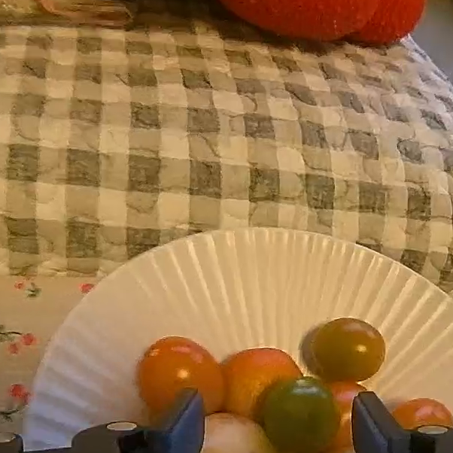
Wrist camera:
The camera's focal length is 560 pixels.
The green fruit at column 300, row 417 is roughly 0.03 meters across.
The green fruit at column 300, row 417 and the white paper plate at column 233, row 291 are 0.07 meters apart.
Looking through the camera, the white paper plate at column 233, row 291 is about 0.25 meters away.
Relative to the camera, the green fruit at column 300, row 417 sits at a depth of 0.20 meters.
